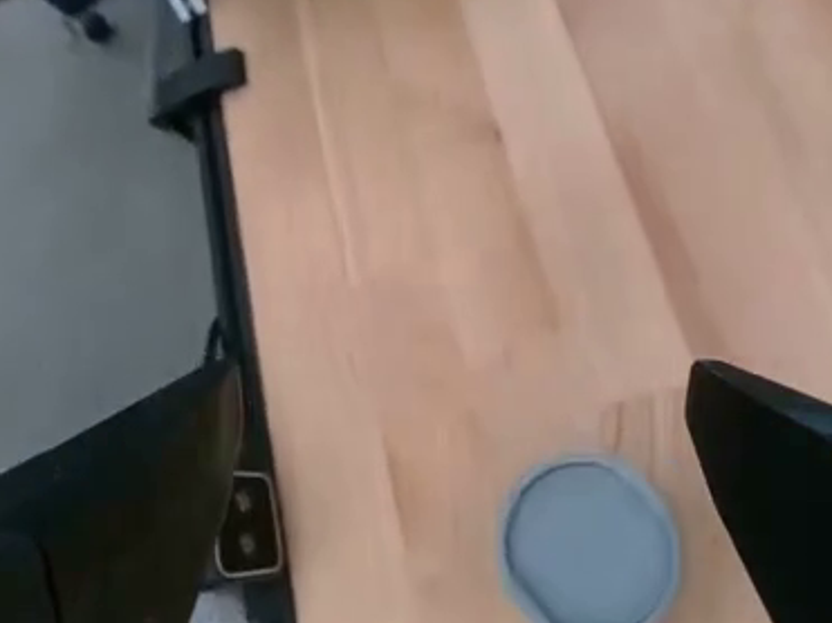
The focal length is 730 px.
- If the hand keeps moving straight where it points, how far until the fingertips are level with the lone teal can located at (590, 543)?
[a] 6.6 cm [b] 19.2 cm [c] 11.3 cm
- c
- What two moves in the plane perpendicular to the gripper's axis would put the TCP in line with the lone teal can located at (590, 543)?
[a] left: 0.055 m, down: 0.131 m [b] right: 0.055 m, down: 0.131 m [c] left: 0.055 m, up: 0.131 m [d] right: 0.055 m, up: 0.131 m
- b
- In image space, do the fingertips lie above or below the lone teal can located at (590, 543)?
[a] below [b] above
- b
